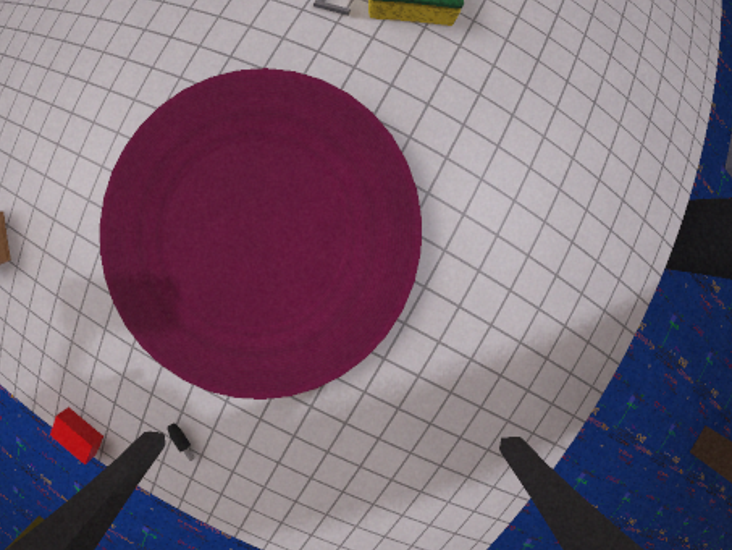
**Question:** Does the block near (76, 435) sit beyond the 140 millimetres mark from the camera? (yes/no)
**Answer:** Yes.

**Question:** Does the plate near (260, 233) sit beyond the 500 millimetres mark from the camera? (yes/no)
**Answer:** No.

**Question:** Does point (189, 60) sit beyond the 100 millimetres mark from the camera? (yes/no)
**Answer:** Yes.

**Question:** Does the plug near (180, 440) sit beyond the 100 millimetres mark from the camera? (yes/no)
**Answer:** Yes.

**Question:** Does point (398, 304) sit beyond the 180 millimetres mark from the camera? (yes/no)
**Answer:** Yes.

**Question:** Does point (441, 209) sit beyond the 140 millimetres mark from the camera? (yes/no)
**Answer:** Yes.

